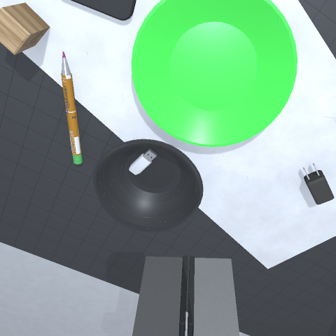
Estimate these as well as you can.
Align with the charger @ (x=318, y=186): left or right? right
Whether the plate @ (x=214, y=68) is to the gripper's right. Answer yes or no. yes
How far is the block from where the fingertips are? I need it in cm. 27.9 cm
